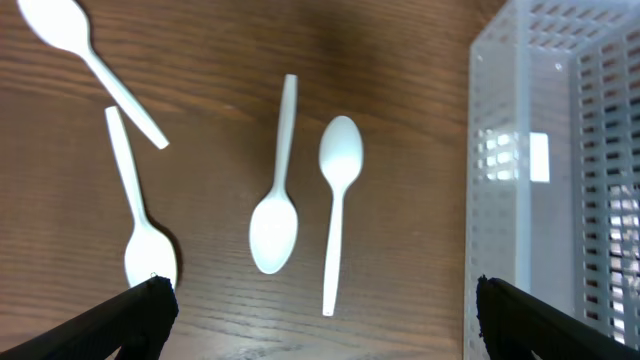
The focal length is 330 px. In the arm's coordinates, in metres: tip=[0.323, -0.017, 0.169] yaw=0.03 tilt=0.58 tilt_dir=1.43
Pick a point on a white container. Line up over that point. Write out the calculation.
White container: at (554, 155)
Where the gripper would land: (297, 245)
Gap right in the picture ≈ 0.239 m
Gap up in the picture ≈ 0.084 m
Picture right, in the arm's axes = (cos(yaw), sin(yaw)) = (cos(0.03), sin(0.03)) = (1.000, 0.030)
Picture up, in the arm's axes = (-sin(yaw), cos(yaw)) = (-0.030, 1.000)
Move = gap right · picture right + gap up · picture up = 0.239 · (1.000, 0.030) + 0.084 · (-0.030, 1.000) = (0.236, 0.091) m
Goal = tip + move = (0.323, -0.017) + (0.236, 0.091) = (0.559, 0.074) m
Length of the move = √(0.236² + 0.091²) = 0.253 m
Lined up before moving (within 0.02 m)? 0.253 ≥ 0.02, so no
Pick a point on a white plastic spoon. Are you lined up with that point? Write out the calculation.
White plastic spoon: at (56, 19)
Where the gripper would land: (297, 245)
Gap right in the picture ≈ -0.204 m
Gap up in the picture ≈ 0.184 m
Picture right, in the arm's axes = (cos(yaw), sin(yaw)) = (cos(0.03), sin(0.03)) = (1.000, 0.030)
Picture up, in the arm's axes = (-sin(yaw), cos(yaw)) = (-0.030, 1.000)
Move = gap right · picture right + gap up · picture up = -0.204 · (1.000, 0.030) + 0.184 · (-0.030, 1.000) = (-0.210, 0.178) m
Goal = tip + move = (0.323, -0.017) + (-0.210, 0.178) = (0.113, 0.161) m
Length of the move = √((-0.210)² + 0.178²) = 0.275 m
Lined up (within 0.02 m)? 0.275 ≥ 0.02, so no
